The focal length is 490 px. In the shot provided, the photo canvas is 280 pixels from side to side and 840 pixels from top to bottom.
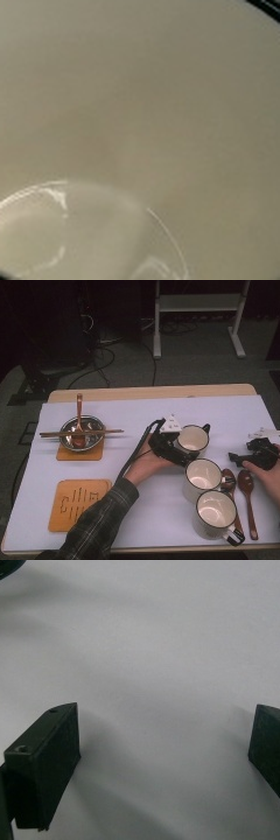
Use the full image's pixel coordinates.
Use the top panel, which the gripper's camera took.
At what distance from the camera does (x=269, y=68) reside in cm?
11.8

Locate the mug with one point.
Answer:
(115,153)

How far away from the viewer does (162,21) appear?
0.397ft

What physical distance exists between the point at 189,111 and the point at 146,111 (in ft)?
0.038

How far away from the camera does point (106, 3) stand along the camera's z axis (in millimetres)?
118

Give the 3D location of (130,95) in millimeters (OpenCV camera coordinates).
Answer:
(-3, -12, 135)

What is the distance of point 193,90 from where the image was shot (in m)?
0.130

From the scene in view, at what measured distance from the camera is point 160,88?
132 mm

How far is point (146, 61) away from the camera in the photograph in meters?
0.128

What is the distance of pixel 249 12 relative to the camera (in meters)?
0.115

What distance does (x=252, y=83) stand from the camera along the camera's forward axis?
0.121 m

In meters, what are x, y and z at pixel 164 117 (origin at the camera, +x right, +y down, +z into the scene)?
(0.006, -0.006, 0.136)
